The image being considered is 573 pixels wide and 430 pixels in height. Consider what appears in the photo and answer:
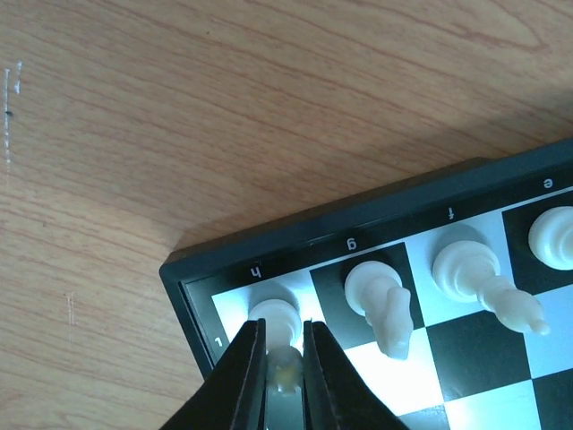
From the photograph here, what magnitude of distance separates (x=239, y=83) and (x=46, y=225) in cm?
8.5

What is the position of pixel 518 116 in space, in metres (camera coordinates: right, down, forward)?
(0.081, -0.035, 0.119)

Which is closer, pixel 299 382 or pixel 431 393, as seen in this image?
pixel 299 382

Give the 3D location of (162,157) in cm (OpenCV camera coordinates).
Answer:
(-4.1, -2.0, 12.0)

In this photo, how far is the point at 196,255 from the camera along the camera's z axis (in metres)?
0.11

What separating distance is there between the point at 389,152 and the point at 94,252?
0.11 meters

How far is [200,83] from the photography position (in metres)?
0.12

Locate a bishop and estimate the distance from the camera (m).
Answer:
(483, 273), 0.097 m

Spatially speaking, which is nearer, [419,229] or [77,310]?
[419,229]

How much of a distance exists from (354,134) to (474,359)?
0.09 meters

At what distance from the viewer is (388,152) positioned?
121mm

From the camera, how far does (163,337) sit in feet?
0.44

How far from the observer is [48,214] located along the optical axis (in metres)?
0.12

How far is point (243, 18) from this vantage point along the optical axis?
11.1cm

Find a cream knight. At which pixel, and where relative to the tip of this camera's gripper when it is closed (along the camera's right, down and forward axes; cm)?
[385,300], offset (2.6, -1.2, -0.3)

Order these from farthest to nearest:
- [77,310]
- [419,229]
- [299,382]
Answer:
[77,310]
[419,229]
[299,382]

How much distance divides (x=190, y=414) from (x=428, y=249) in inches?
3.39

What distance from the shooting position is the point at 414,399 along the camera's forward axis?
123 mm

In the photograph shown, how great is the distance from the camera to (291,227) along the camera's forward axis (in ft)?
0.36
